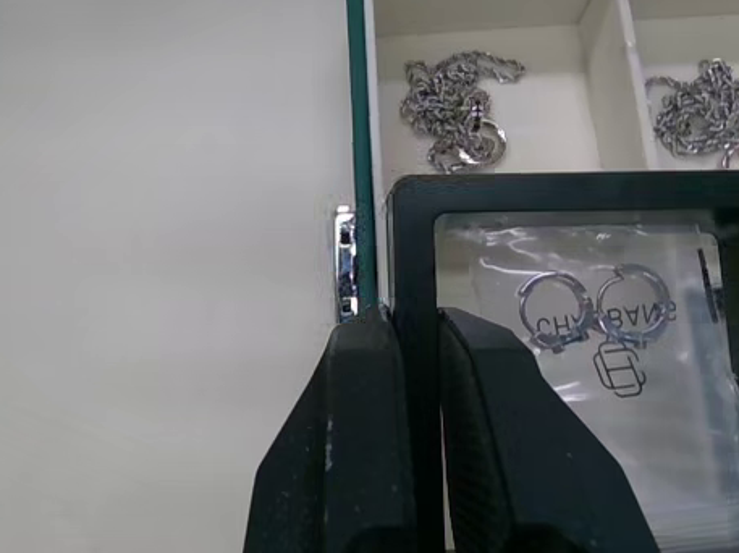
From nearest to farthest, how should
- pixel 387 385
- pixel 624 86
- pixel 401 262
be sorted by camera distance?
1. pixel 387 385
2. pixel 401 262
3. pixel 624 86

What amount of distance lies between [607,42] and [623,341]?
13.5cm

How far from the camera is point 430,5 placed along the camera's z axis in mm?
212

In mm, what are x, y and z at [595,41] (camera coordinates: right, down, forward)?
(76, -79, 210)

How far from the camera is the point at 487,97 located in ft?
0.720

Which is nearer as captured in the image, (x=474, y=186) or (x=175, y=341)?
(x=474, y=186)

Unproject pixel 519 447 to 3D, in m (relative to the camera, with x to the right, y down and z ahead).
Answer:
(0.015, 0.018, 0.065)

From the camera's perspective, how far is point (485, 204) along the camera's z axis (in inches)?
3.97

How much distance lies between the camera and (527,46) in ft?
0.729

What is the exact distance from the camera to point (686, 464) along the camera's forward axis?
0.330 feet

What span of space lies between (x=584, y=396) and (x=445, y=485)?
0.096 ft

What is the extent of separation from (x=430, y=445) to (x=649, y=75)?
0.180 metres

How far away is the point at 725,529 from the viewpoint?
0.322 ft

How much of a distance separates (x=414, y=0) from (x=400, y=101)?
33mm

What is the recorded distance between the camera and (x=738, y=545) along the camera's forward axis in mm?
98

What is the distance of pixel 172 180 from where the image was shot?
222mm

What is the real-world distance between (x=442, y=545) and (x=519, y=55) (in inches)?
7.13

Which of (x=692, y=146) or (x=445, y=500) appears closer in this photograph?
(x=445, y=500)

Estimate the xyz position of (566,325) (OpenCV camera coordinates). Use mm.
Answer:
(33, 8, 106)

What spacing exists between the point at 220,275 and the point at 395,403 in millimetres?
153

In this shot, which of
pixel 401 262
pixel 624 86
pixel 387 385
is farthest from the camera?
pixel 624 86

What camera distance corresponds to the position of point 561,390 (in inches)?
4.06

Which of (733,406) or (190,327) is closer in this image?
(733,406)
